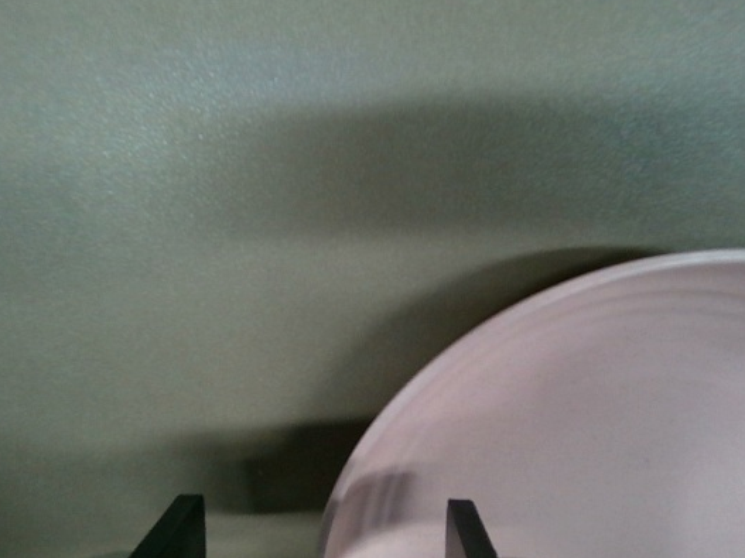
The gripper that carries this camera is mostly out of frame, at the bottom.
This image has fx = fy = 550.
I need to point straight at the pink plate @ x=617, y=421. How much left/right, how much up/down?
Roughly 8.6 cm right and 3.6 cm up.
